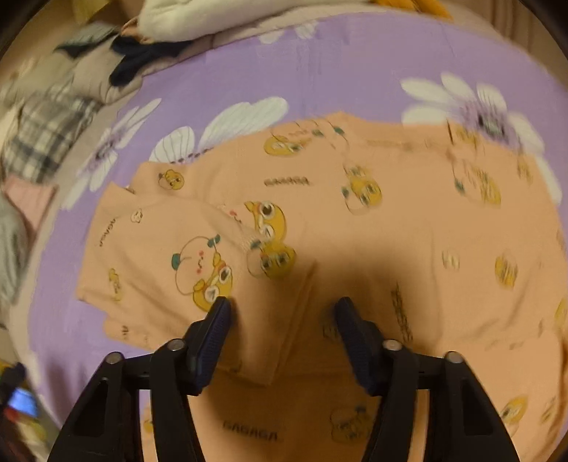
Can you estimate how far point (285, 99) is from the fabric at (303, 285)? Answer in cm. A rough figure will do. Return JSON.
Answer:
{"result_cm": 20}
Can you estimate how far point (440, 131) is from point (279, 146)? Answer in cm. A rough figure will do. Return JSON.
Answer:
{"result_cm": 15}
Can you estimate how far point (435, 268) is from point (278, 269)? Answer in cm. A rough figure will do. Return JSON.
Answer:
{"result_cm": 9}
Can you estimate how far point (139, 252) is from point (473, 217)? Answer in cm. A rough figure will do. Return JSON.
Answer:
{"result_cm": 23}
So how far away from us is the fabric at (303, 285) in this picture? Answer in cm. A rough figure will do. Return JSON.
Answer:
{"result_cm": 12}
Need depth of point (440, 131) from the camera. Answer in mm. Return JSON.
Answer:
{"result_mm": 157}
